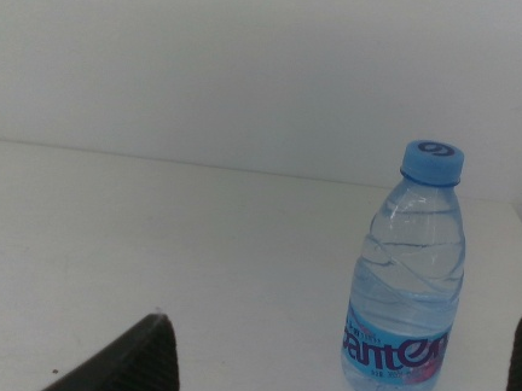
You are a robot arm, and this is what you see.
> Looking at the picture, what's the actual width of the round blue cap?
0.030 m.
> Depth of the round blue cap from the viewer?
0.281 m.
